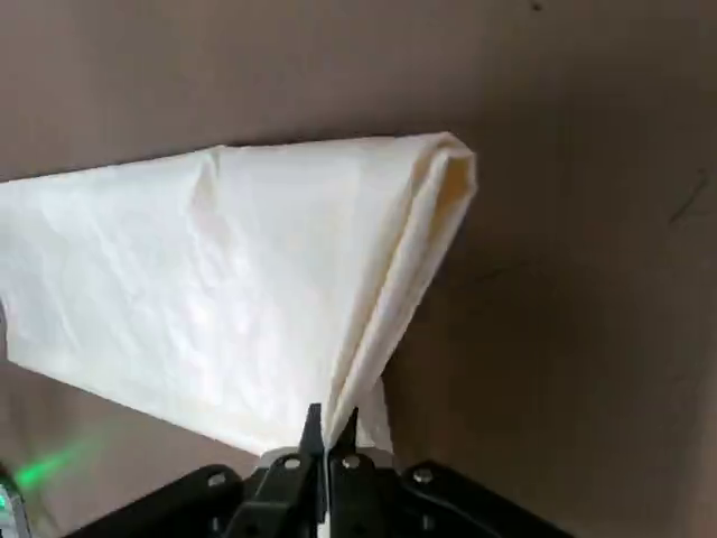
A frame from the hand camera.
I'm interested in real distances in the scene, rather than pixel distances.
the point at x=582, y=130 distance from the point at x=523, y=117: 24 millimetres.
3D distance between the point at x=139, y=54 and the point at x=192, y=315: 193 millimetres.
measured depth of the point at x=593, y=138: 173 millimetres.
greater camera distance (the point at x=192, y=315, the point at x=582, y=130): The point at x=192, y=315.
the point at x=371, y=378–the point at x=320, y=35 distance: 180 millimetres.
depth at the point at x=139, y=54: 306 millimetres.
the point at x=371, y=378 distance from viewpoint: 144 millimetres.
